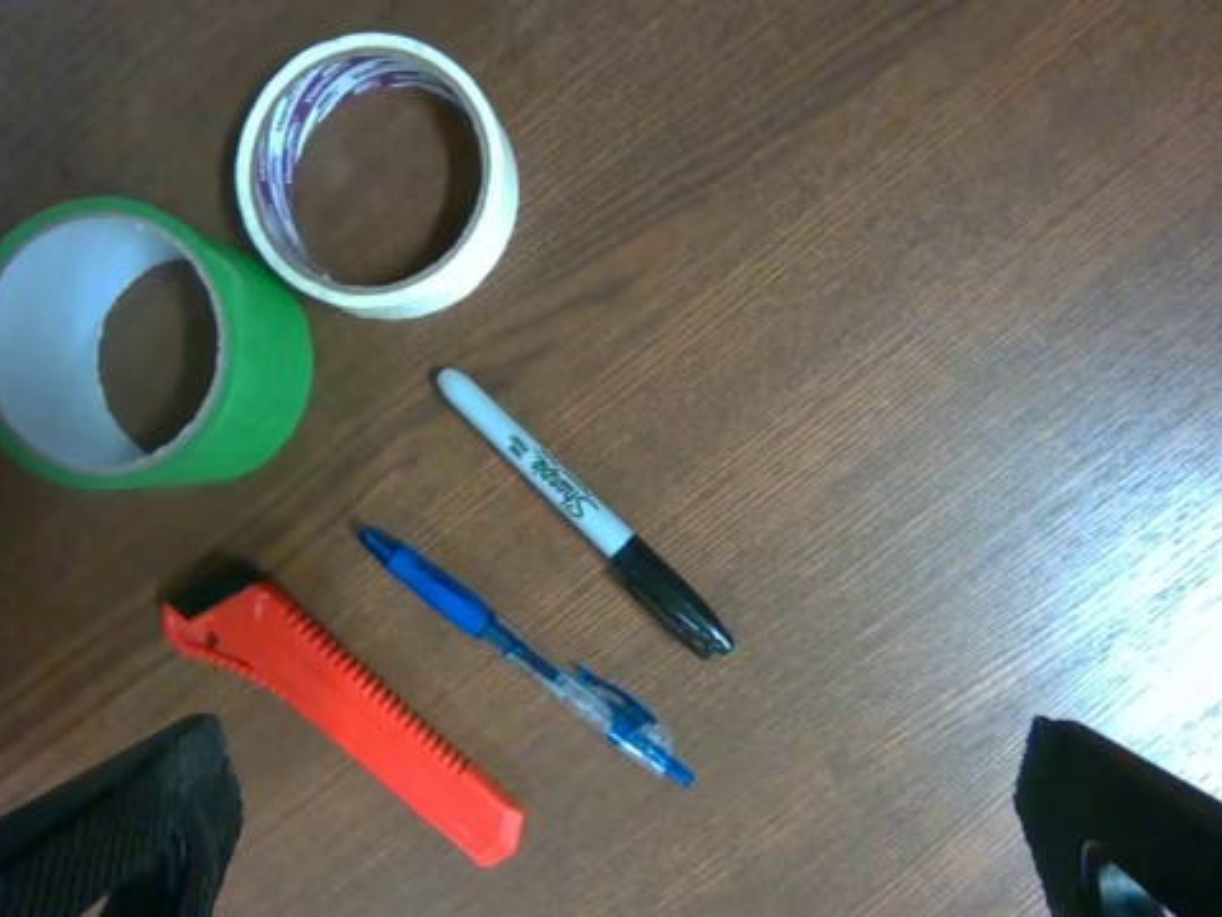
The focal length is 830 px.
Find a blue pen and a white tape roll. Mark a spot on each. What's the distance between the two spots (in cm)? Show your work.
Blue pen: at (599, 701), depth ~ 28.6 cm
White tape roll: at (367, 62), depth ~ 27.6 cm
Gap across the image ~ 23.1 cm
Depth gap = 28.6 - 27.6 = 1.0 cm
Total distance = sqrt(gap across the image**2 + depth gap**2) = sqrt(23.1**2 + 1.0**2) = 23.1 cm
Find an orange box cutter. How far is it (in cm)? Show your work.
Position in the image: (238, 625)
Opposite edges: (184, 586), (521, 827)
Size in pixels = sqrt((521 - 184)**2 + (827 - 586)**2) = 414 px
Physical size ~ 14.7 cm
Distance = focal length * physical size / size in pixels = 830 * 14.7 / 414 = 29.5 cm
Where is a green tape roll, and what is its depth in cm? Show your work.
Position in the image: (67, 263)
Opposite edges: (138, 202), (138, 487)
Size in pixels = 487 - 202 = 285 px
Physical size ~ 8.6 cm
Distance = focal length * physical size / size in pixels = 830 * 8.6 / 285 = 25.0 cm
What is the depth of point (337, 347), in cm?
29.6
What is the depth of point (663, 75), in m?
0.287
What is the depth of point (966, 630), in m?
0.281
